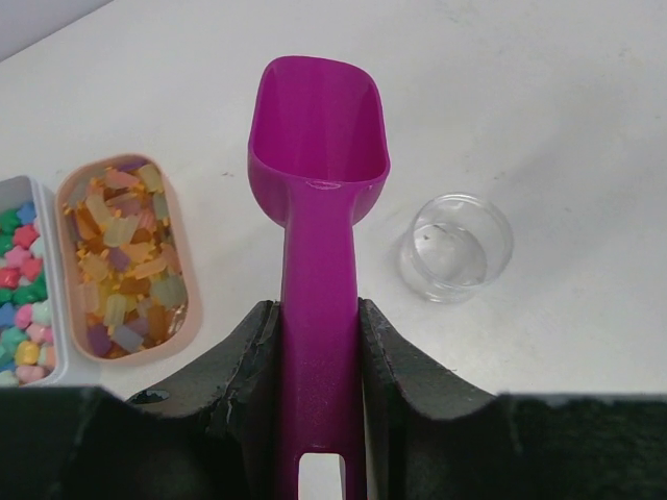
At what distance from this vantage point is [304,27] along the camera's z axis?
0.529m

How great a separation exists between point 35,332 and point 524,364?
1.401ft

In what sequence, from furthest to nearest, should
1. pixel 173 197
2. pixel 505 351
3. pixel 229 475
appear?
1. pixel 173 197
2. pixel 505 351
3. pixel 229 475

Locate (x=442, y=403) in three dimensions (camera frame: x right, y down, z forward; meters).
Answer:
(0.017, 0.023, 0.067)

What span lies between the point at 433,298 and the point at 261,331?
320 millimetres

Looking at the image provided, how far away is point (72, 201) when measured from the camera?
40.6 centimetres

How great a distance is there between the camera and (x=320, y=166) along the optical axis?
0.184 metres

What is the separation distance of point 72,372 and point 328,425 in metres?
0.317

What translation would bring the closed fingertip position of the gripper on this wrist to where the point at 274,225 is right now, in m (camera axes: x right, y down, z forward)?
(-0.054, -0.045, 0.288)

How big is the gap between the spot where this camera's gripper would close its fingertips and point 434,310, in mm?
273

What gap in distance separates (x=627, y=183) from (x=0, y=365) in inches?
23.79

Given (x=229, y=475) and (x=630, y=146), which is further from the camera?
(x=630, y=146)

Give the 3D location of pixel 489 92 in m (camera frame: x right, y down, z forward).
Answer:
(0.171, -0.171, 0.490)

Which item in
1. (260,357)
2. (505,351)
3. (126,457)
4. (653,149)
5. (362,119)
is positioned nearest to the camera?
(126,457)

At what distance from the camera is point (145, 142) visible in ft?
1.553

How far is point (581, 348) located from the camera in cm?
38.8

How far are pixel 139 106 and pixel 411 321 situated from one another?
0.371 m

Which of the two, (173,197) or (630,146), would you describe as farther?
(630,146)

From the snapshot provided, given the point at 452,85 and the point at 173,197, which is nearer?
the point at 173,197

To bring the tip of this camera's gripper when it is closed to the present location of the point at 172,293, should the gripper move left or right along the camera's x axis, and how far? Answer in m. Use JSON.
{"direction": "left", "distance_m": 0.136}

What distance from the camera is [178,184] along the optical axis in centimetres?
45.3

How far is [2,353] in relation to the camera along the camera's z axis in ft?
1.194

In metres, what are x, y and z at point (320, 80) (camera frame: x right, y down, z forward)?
(-0.005, -0.066, 0.175)

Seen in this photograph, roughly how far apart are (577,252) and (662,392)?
135 millimetres

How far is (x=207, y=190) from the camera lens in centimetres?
45.1

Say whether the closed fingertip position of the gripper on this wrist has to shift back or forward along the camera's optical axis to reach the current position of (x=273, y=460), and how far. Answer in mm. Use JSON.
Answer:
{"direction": "back", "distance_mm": 44}

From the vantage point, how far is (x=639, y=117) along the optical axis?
47.5cm
